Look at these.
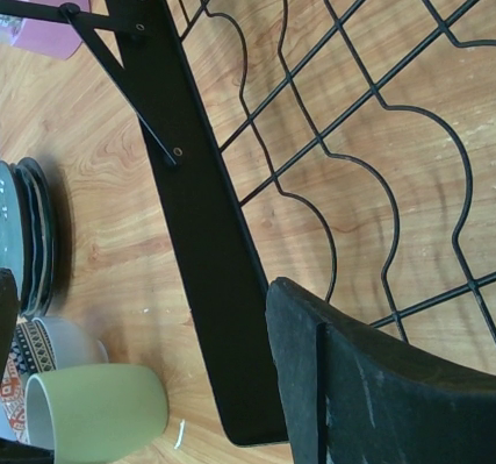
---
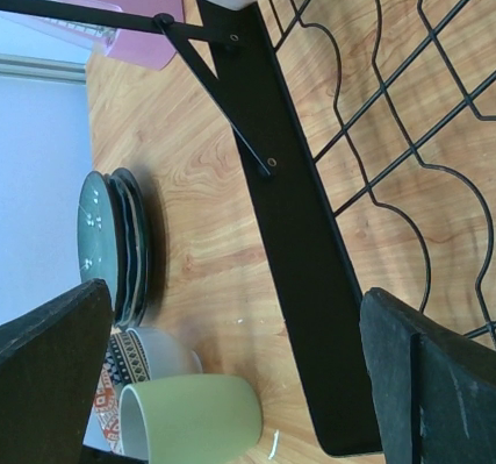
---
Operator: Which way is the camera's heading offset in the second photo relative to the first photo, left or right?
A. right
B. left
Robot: B. left
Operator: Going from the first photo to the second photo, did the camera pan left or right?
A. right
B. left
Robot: B. left
